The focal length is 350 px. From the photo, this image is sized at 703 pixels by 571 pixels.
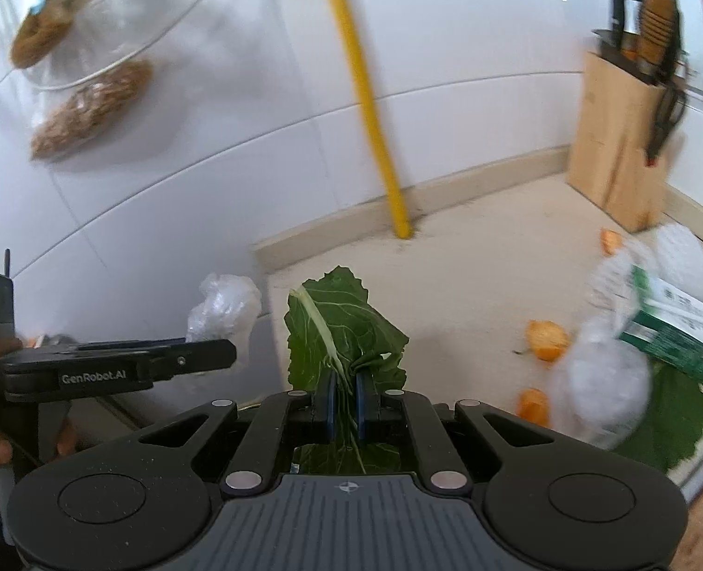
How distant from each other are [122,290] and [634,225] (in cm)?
68.0

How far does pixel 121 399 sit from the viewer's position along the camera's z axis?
19.82 inches

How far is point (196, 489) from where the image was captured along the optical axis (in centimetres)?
5.0

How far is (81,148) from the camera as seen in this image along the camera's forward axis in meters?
0.289

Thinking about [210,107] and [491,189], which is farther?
[491,189]

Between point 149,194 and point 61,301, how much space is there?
230 mm

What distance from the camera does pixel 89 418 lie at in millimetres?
487

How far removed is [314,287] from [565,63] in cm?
52.7

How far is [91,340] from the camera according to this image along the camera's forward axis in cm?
43.4

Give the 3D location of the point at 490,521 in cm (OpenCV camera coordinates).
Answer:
(2.3, 3.8, 4.4)

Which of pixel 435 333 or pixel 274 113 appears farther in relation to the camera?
pixel 274 113

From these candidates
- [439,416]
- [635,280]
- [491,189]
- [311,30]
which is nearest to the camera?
[439,416]

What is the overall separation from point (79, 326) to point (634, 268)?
2.232 feet

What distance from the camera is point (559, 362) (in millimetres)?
224

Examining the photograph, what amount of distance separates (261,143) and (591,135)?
0.415 meters

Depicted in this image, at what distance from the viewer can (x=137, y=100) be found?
0.936 ft

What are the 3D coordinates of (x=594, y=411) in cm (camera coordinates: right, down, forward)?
(15.5, 7.8, 17.1)

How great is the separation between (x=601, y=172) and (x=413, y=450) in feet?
1.517

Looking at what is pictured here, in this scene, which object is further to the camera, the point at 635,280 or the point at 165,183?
the point at 165,183

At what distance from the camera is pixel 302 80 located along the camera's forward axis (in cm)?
33.3

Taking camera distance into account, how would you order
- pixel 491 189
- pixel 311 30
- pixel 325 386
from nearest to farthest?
1. pixel 325 386
2. pixel 311 30
3. pixel 491 189

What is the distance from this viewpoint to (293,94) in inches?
13.38

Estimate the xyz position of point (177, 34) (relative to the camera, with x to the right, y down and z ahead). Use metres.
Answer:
(-0.179, -0.264, 0.258)
